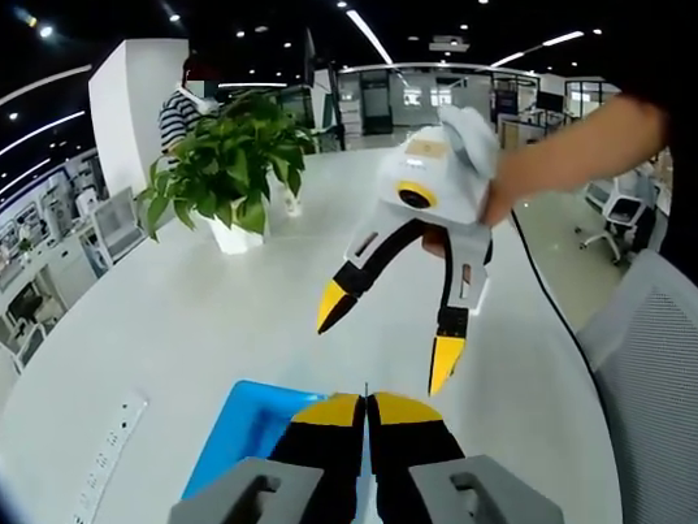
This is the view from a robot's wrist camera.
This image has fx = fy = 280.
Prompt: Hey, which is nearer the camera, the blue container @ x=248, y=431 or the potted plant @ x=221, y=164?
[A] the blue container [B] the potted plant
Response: A

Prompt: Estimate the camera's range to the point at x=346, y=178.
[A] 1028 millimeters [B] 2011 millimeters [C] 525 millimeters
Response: A

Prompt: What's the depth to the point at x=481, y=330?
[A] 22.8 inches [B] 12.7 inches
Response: B

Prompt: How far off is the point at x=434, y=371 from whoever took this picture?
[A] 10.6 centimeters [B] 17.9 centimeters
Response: B

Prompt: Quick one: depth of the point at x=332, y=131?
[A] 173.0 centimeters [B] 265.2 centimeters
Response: A

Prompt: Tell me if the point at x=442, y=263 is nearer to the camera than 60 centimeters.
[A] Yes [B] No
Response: A

